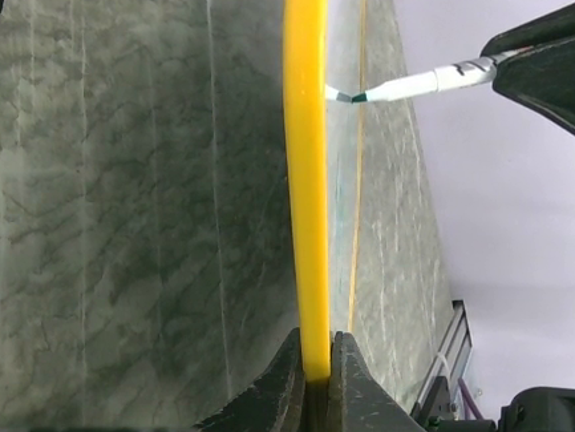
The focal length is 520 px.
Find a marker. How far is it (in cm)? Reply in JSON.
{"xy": [480, 71], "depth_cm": 20.9}
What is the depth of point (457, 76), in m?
0.209
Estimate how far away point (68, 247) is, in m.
0.172
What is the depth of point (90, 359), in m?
0.175
